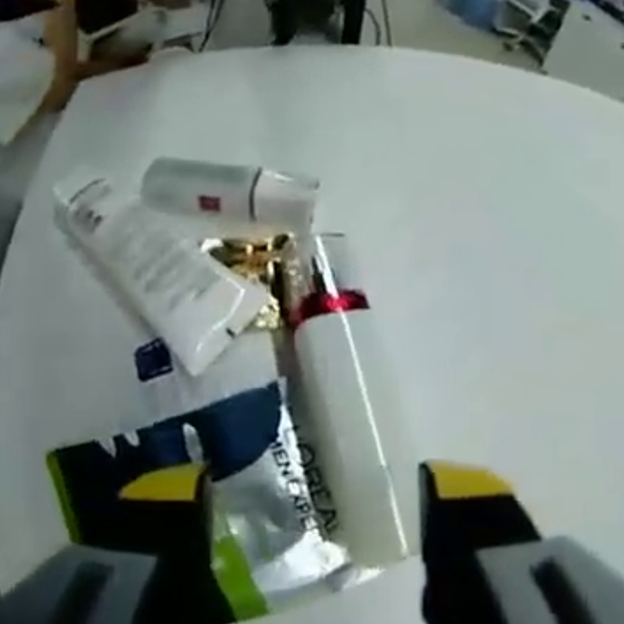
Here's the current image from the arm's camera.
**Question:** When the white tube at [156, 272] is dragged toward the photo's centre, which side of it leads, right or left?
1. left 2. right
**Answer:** 2

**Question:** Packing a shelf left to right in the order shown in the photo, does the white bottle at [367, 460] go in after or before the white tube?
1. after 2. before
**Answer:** 1

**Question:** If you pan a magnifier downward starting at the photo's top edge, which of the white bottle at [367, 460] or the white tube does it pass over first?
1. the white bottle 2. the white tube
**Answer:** 2

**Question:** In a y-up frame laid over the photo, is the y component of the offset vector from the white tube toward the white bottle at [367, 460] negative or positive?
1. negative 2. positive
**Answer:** 1

